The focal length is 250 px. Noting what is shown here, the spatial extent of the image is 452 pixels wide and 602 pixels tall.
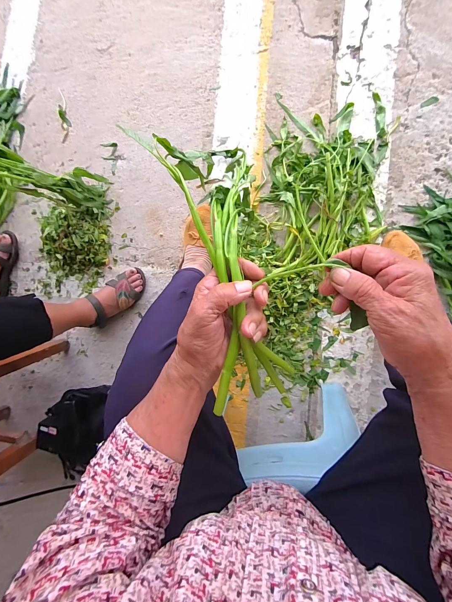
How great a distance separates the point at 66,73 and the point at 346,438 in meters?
1.263

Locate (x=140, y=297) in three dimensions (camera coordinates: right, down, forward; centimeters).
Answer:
(-25.3, -1.6, 77.0)

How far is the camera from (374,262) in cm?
20.7

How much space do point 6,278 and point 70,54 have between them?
763 mm

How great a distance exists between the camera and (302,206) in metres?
0.620

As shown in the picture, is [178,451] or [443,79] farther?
[443,79]

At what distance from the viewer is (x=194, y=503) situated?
32.4 cm

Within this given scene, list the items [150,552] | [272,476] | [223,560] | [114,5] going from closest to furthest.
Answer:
1. [223,560]
2. [150,552]
3. [272,476]
4. [114,5]

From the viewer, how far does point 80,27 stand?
2.526ft

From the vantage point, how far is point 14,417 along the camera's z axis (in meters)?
0.973

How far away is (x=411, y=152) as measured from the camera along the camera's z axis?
0.557 meters

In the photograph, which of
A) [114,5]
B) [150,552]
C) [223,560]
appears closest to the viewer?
[223,560]

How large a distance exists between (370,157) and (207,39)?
596mm

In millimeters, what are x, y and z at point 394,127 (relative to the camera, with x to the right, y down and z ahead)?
(426, -440, 560)

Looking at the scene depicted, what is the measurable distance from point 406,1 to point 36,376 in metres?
1.533

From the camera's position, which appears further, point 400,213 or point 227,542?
point 400,213

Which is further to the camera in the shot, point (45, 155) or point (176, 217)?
point (45, 155)

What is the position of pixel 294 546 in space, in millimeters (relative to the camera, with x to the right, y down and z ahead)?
(64, 222, 240)

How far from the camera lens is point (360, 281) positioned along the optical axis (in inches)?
7.86

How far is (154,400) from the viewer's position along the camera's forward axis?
10.36 inches

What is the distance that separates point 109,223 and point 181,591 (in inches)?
31.67

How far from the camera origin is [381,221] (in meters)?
0.590

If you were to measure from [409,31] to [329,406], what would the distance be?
941 millimetres
